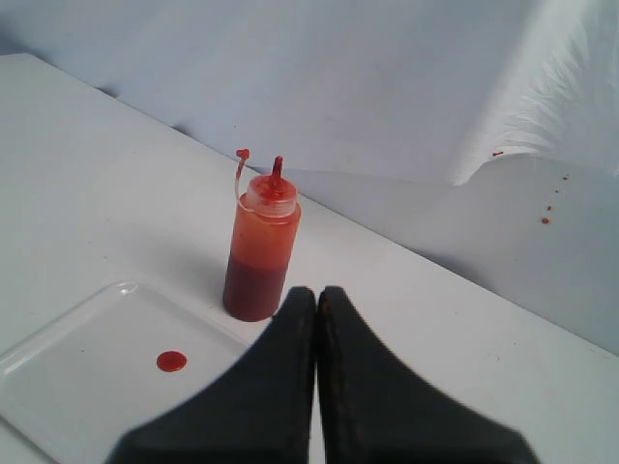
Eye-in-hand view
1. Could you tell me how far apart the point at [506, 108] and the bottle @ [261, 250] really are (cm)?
31.5 centimeters
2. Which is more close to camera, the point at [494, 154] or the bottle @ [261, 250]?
the bottle @ [261, 250]
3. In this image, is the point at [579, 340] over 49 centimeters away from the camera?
yes
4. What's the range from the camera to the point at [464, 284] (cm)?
71.8 centimeters
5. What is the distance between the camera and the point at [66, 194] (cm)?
69.0 centimeters
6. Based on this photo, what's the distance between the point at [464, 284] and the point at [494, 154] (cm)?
22.2 centimeters
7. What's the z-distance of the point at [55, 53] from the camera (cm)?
103.9 centimeters
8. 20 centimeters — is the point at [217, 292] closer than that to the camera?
no
